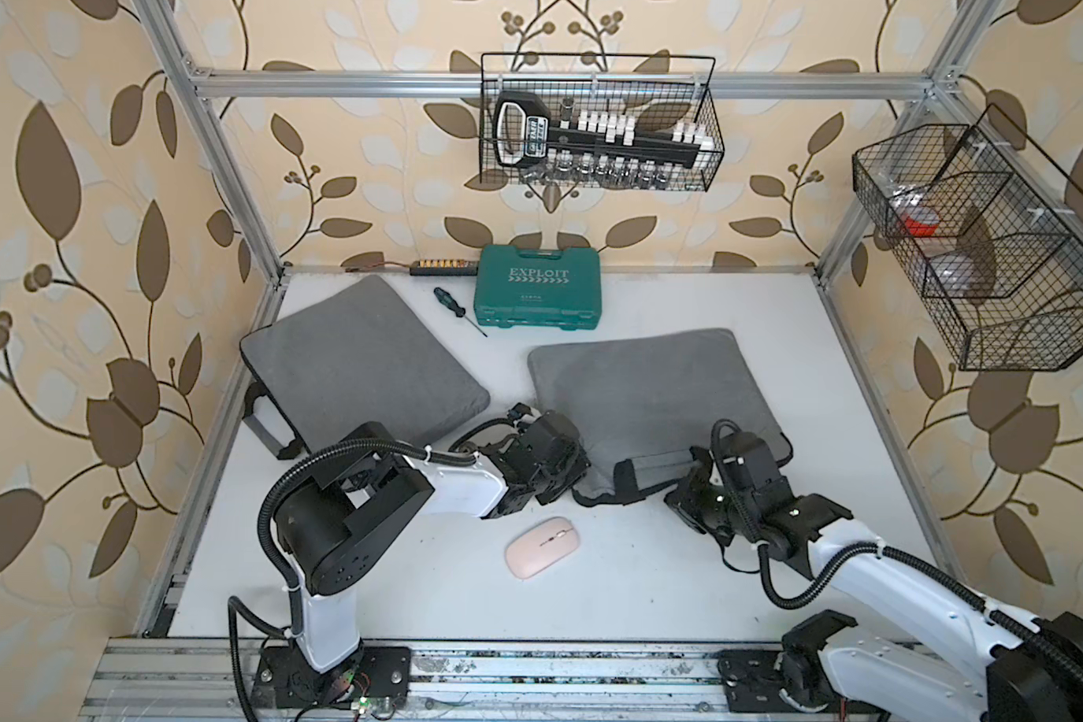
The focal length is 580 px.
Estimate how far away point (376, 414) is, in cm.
97.2
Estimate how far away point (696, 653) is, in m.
0.79
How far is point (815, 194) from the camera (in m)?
1.12
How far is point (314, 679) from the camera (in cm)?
62.7
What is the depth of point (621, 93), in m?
0.93
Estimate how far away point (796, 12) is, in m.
0.87
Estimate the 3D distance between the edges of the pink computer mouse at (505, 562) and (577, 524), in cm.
12.2
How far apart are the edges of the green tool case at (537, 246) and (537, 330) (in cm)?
20.9
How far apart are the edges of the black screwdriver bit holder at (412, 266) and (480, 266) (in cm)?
14.2
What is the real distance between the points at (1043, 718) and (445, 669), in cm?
61.0
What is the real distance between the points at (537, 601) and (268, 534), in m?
0.48
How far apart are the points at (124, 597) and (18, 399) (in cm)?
34.7
